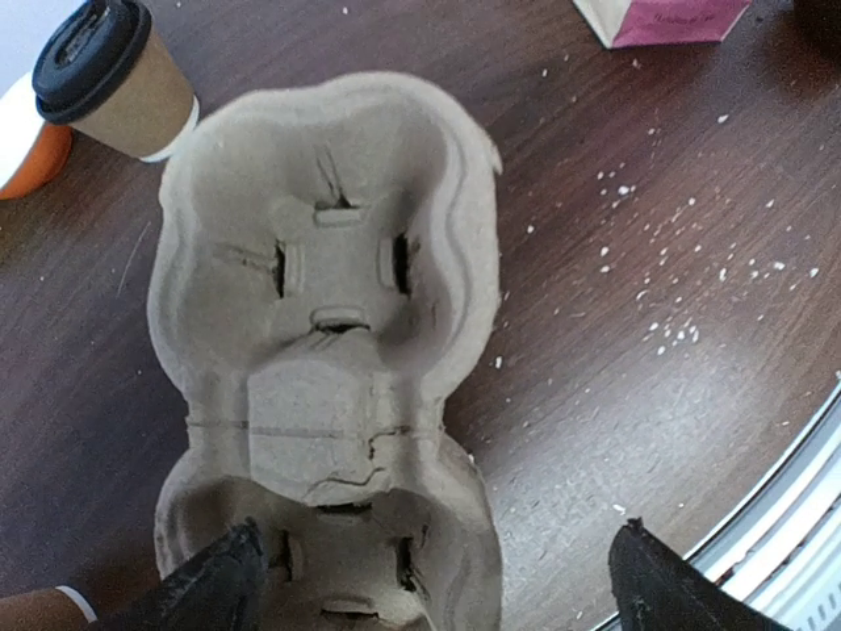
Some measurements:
What are the camera-frame x, y, z coordinates of the cup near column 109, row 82, in cm? The axes are x right, y down, z forward.
-17.1, -13.0, 16.5
